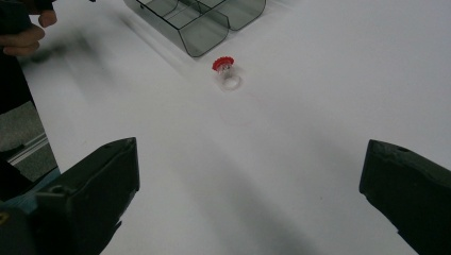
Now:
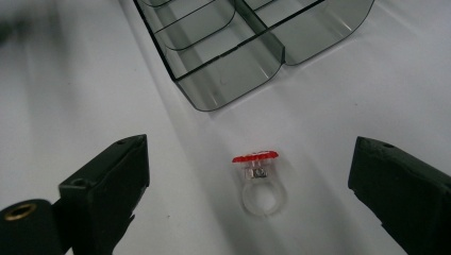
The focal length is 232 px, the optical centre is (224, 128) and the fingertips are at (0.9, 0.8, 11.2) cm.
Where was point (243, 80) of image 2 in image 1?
[209, 36]
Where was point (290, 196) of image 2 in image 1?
[244, 80]
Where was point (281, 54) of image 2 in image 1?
[227, 22]
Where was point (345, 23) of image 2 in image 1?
[255, 8]
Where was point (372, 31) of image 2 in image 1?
[272, 11]
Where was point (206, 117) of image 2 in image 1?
[193, 61]
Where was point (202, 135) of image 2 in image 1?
[193, 69]
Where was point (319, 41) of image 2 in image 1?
[244, 17]
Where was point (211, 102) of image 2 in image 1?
[195, 51]
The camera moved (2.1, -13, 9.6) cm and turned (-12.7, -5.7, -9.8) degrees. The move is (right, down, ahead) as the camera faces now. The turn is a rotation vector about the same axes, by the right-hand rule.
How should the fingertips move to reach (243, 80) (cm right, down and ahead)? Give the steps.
Match in image 1: (209, 36)
Lens distortion: small
With the camera's turn undone = (209, 36) rotated by (12.7, 5.7, 9.8) degrees = (254, -30)
Shift in y = -30 - 80 = -110 px
Pixels from centre = -30 - 128 = -158 px
Depth = (focal length * move down - pixels from centre * move ahead) / shift = (232 * (-13) - (-158) * 9.6) / (-110) = (-3016 - (-1516.8)) / (-110) = -1499.2 / (-110) = 13.6 cm
Right of the camera = (x - centre x) * depth / focal length = (243 - 224) * 13.6 / 232 = 1.1 cm
Down from the camera = (y - centre y) * depth / focal length = (80 - 128) * 13.6 / 232 = -2.8 cm
Offset = (right, down, depth) - fingertips = (1.1, -2.8, 13.6) - (0.9, 0.8, 11.2) = (0.2, -3.6, 2.4) cm
Would closing now pinch that exact spot? no
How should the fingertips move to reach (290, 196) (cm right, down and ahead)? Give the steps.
Match in image 1: (244, 80)
Lens distortion: small
With the camera's turn undone = (244, 80) rotated by (12.7, 5.7, 9.8) degrees = (283, 28)
Shift in y = 28 - 196 = -168 px
Pixels from centre = 28 - 128 = -100 px
Depth = (focal length * move down - pixels from centre * move ahead) / shift = (232 * (-13) - (-100) * 9.6) / (-168) = (-3016 - (-960)) / (-168) = -2056 / (-168) = 12.2 cm
Right of the camera = (x - centre x) * depth / focal length = (290 - 224) * 12.2 / 232 = 3.5 cm
Down from the camera = (y - centre y) * depth / focal length = (196 - 128) * 12.2 / 232 = 3.6 cm
Offset = (right, down, depth) - fingertips = (3.5, 3.6, 12.2) - (0.9, 0.8, 11.2) = (2.6, 2.8, 1.0) cm
Would closing now pinch that exact spot? no
